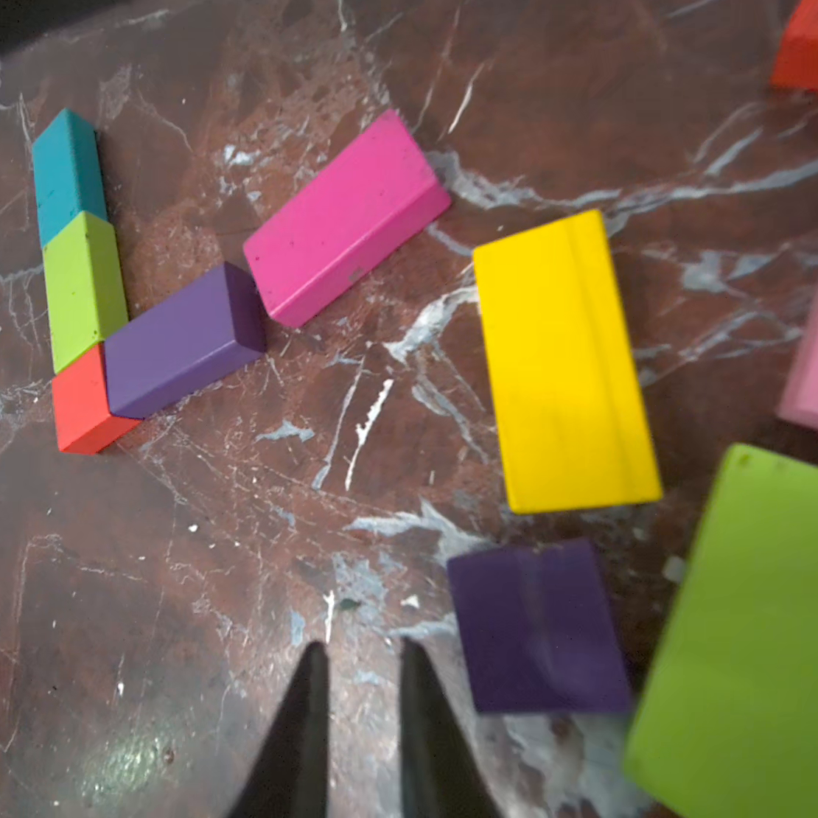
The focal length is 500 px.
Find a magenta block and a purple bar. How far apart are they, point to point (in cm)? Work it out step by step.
Magenta block: at (373, 196), depth ~ 13.8 cm
Purple bar: at (531, 601), depth ~ 10.1 cm
Difference in the image plane ~ 9.5 cm
Depth difference = 13.8 - 10.1 = 3.7 cm
Straight-line distance = sqrt(difference in the image plane**2 + depth difference**2) = sqrt(9.5**2 + 3.7**2) = 10.2 cm
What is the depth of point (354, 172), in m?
0.14
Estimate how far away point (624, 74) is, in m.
0.12
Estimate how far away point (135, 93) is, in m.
0.23
